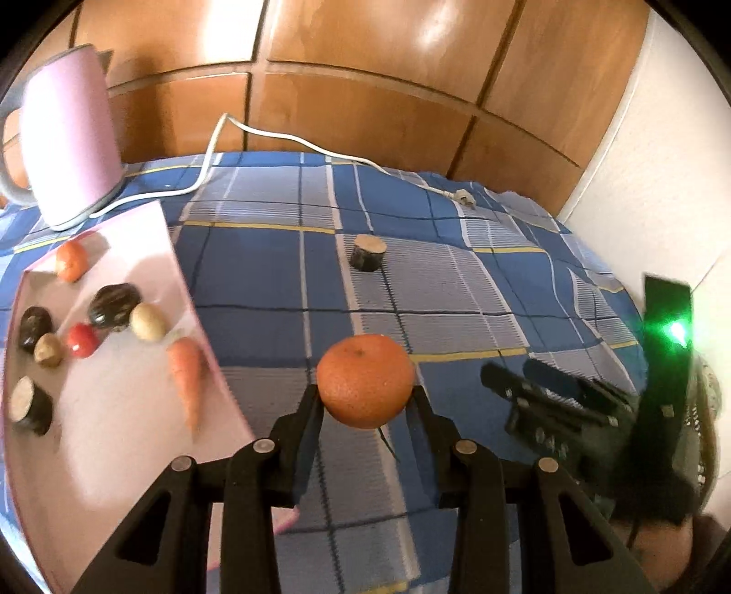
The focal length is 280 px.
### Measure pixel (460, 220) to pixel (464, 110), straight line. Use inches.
About 10.0 in apart.

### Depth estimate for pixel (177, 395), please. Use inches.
Depth: 5.5 in.

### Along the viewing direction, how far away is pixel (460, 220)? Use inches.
13.7 in, roughly.

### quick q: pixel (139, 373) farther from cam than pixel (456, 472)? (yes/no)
Yes.

